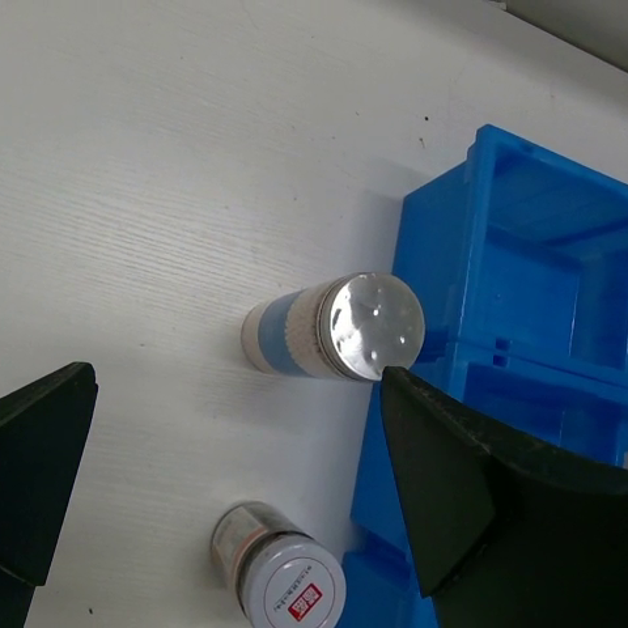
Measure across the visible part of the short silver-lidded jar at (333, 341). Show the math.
Actual size ~ 5.0 cm
Opposite edges: (333, 281), (333, 377)
Size in pixels = 377 - 281 = 96 px
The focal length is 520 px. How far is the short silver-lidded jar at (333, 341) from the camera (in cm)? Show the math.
Distance = focal length * actual size / size in pixels = 520 * 5.0 / 96 = 27.1 cm
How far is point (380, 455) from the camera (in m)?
0.39
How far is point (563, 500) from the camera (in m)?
0.06
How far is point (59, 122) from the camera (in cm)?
36.8
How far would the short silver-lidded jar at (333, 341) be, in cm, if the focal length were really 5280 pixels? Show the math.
Distance = focal length * actual size / size in pixels = 5280 * 5.0 / 96 = 275.0 cm
